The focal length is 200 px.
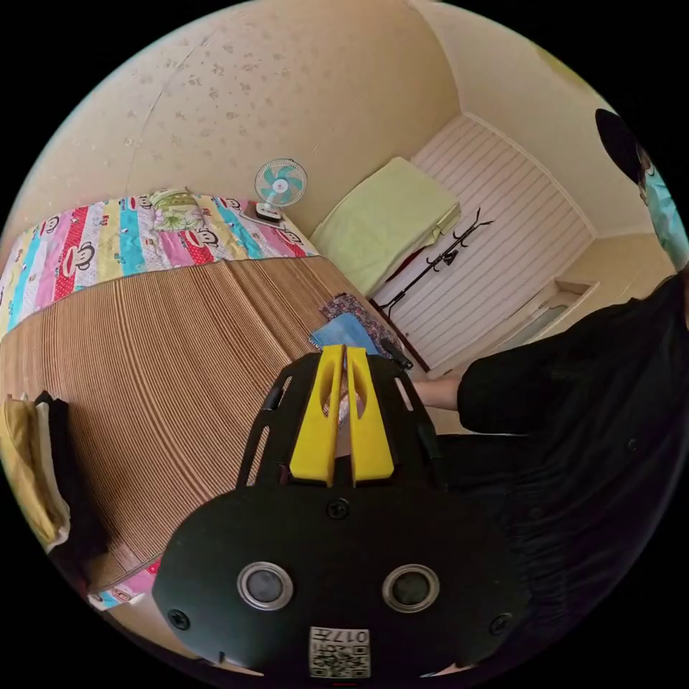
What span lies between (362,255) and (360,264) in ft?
0.340

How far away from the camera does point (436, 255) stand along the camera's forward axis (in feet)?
6.526

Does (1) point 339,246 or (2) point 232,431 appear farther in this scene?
(1) point 339,246

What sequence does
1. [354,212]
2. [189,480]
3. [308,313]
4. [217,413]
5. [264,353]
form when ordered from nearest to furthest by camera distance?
[189,480] → [217,413] → [264,353] → [308,313] → [354,212]

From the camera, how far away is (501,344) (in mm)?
1998

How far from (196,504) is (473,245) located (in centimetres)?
272.5

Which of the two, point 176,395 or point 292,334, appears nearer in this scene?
point 176,395

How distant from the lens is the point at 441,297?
2.177 m

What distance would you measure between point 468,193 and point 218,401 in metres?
2.719

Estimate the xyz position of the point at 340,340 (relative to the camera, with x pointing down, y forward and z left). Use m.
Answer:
(-0.050, 0.967, 0.041)

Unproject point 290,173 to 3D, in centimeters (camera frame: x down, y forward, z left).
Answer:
(-130.3, 110.2, 43.2)

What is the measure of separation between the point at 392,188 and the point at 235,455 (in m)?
2.480

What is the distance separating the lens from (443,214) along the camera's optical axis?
162.7 centimetres

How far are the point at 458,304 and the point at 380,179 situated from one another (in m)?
1.668

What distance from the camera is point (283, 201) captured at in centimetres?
127.8

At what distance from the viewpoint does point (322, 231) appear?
6.865 ft

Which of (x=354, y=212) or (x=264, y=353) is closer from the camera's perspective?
(x=264, y=353)

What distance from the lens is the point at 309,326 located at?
0.935m

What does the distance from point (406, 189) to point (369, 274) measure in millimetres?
1027

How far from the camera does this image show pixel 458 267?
1.939 metres

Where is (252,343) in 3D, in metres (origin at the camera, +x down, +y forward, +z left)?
(-0.028, 0.700, 0.359)

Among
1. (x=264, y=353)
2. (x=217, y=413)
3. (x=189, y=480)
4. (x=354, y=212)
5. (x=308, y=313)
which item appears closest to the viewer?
(x=189, y=480)

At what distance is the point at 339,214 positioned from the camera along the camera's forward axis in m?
1.962
